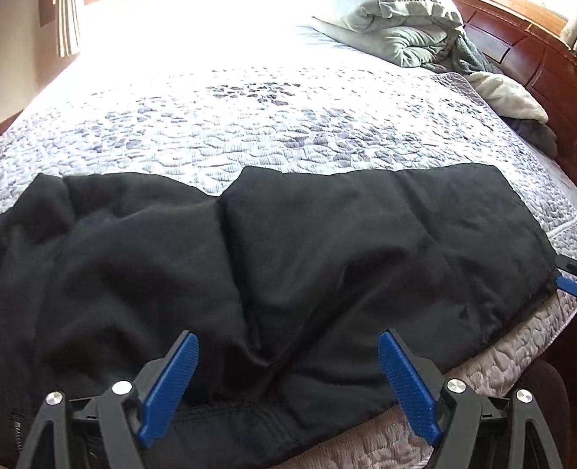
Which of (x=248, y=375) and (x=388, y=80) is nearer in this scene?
(x=248, y=375)

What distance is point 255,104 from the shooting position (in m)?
0.39

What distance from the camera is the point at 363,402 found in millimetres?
129

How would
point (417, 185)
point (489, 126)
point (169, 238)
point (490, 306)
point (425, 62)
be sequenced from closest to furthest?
point (169, 238) < point (490, 306) < point (417, 185) < point (489, 126) < point (425, 62)

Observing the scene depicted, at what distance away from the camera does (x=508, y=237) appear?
23.6 cm

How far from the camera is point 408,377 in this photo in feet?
0.25

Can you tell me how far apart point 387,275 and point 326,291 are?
0.05m

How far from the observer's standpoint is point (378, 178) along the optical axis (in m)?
0.25

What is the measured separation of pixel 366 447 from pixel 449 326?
11.4 cm

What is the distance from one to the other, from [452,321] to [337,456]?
0.450 ft

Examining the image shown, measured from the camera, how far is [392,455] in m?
0.13

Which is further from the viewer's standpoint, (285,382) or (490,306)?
(490,306)

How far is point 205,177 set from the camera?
0.854 ft

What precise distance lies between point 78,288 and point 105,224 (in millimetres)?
51

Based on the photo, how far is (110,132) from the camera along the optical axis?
0.31 meters

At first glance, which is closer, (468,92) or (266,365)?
(266,365)

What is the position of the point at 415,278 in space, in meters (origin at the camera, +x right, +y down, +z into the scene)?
(0.097, 0.032, 0.183)

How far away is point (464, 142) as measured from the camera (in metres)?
0.42

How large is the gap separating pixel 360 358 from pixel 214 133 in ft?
1.00

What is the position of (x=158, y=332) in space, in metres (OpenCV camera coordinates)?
(-0.076, 0.055, 0.133)

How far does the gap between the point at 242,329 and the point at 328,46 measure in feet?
3.42

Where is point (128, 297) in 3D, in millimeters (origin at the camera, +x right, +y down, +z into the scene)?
(-97, 36, 135)

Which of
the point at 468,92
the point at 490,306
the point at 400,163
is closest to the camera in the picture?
the point at 490,306
